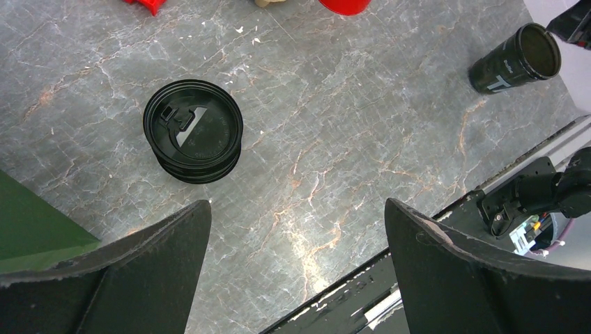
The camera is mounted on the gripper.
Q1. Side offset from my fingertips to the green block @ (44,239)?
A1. 17.7 cm to the left to line up with the green block @ (44,239).

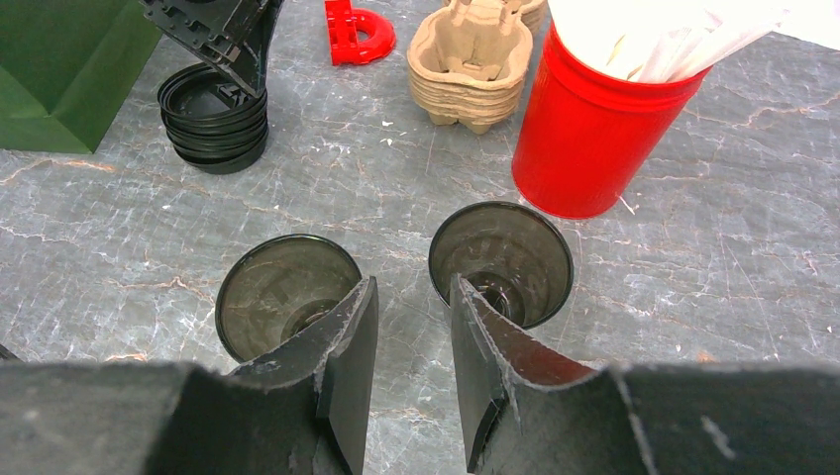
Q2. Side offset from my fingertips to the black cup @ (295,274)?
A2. 8.4 cm to the left to line up with the black cup @ (295,274).

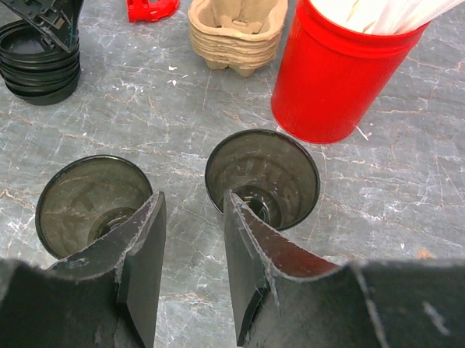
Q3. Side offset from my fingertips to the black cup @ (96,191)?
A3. 8.8 cm to the left to line up with the black cup @ (96,191).

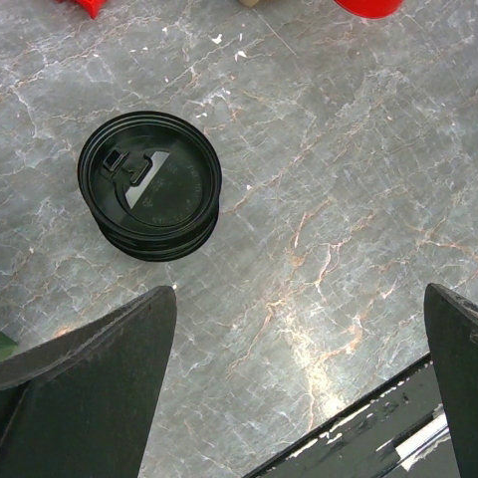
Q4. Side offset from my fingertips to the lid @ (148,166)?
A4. 10.5 cm to the left to line up with the lid @ (148,166).

